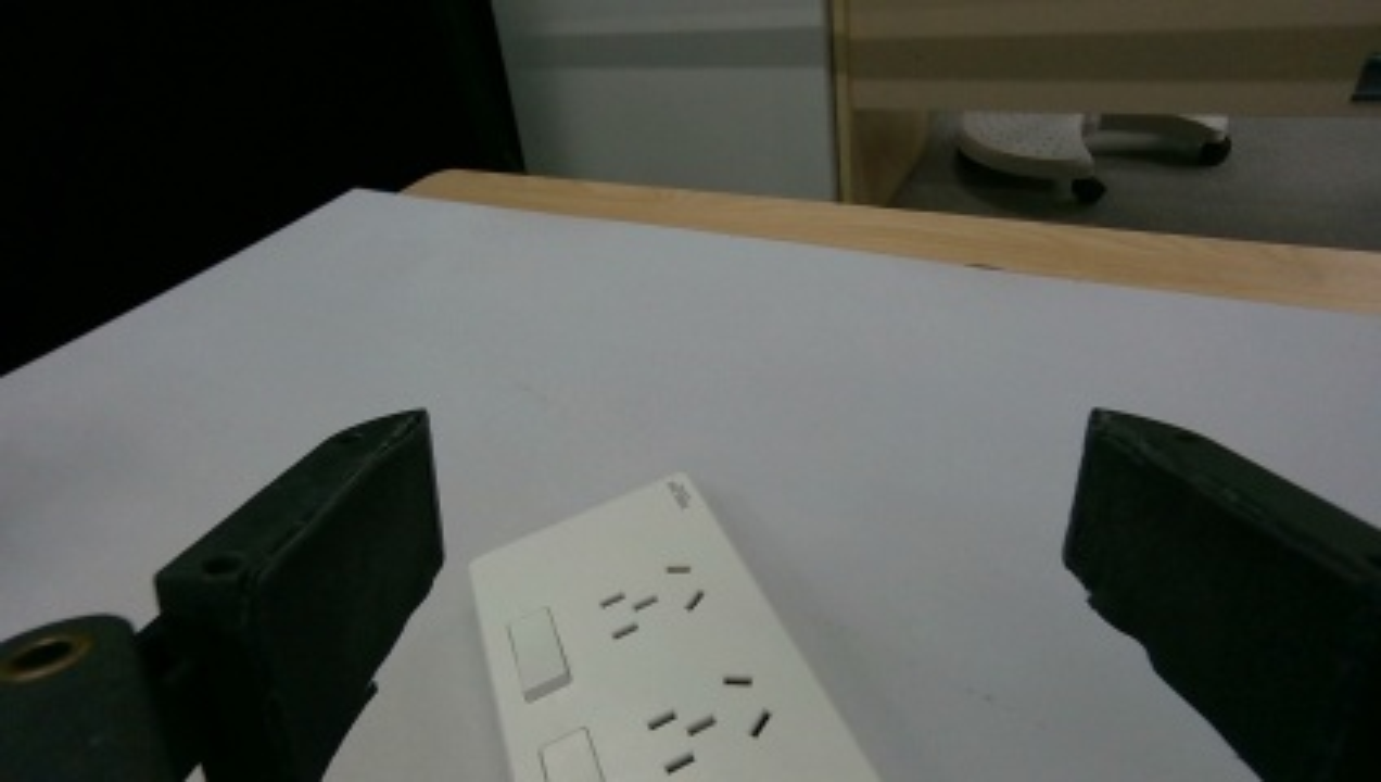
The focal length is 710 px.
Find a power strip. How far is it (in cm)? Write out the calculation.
Position in the image: (653, 650)
Endpoints: (496, 690), (778, 627)
Size in pixels = sqrt((778 - 496)^2 + (690 - 627)^2) = 289 px
Physical size: about 8.5 cm
Depth = focal length * physical size / size in pixels = 710 * 8.5 / 289 = 20.9 cm
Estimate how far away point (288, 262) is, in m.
0.550
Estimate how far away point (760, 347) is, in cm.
35.8
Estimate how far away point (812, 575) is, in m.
0.248
